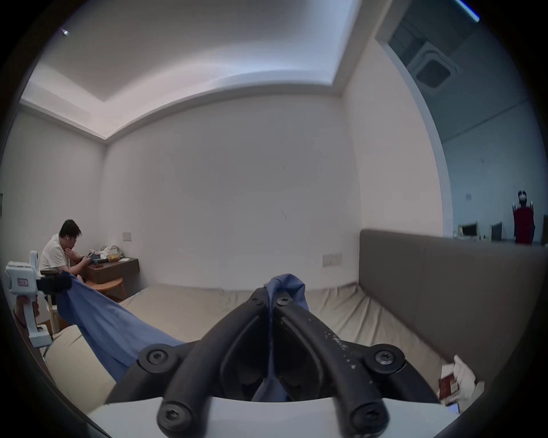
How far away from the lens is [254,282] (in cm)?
131.0

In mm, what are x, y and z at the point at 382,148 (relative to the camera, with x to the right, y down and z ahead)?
(740, -489, 884)

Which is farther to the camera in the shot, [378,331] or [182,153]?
[182,153]

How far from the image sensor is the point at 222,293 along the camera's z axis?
1.238m

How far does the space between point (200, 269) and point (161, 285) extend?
1.712 feet

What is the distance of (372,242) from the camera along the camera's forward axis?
103.9cm

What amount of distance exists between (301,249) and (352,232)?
1.525 ft

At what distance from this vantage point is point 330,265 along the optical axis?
4.234ft

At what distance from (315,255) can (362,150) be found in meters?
0.975

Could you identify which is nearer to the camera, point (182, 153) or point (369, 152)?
point (369, 152)

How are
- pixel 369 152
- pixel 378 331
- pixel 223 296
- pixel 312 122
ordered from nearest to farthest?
pixel 378 331 → pixel 369 152 → pixel 223 296 → pixel 312 122

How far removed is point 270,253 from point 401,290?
99.1 cm

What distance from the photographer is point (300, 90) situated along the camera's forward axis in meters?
1.252

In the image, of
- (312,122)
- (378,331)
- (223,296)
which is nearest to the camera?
(378,331)

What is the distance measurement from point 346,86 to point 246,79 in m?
0.992

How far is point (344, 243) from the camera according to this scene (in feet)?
4.226

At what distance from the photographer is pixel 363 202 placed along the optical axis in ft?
4.113

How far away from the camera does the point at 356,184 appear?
50.72 inches

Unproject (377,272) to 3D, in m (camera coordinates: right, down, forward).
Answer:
(0.720, 0.368, 0.945)

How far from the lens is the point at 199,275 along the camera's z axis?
132.4 centimetres

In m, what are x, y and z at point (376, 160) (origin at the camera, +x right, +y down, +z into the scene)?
(0.743, -0.423, 0.974)

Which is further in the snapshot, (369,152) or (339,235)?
(339,235)

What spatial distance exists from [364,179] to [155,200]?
1948mm
